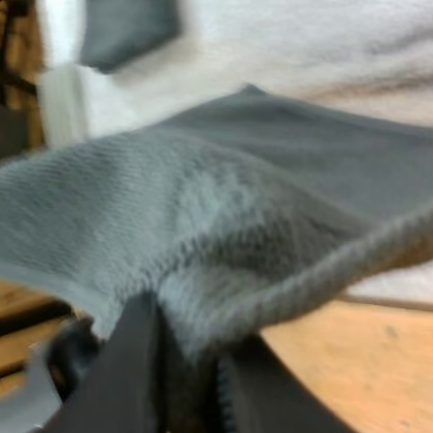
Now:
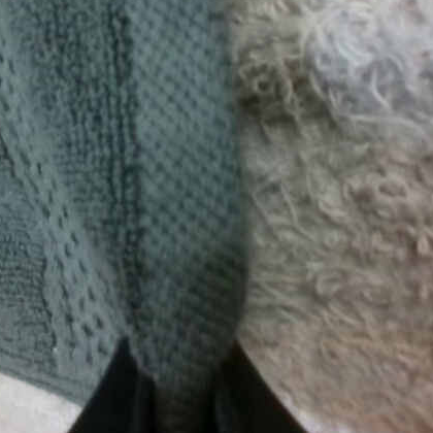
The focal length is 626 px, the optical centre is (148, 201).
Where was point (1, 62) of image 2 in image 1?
out of view
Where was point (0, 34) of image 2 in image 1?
out of view
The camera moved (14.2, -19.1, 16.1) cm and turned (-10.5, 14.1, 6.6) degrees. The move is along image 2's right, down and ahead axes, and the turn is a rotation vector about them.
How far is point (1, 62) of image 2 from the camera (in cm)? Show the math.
Same point in image 1: out of view, so can't triangulate
Estimated depth ≈ 13.7 cm
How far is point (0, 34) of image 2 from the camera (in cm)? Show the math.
Same point in image 1: out of view, so can't triangulate
Estimated depth ≈ 13.3 cm
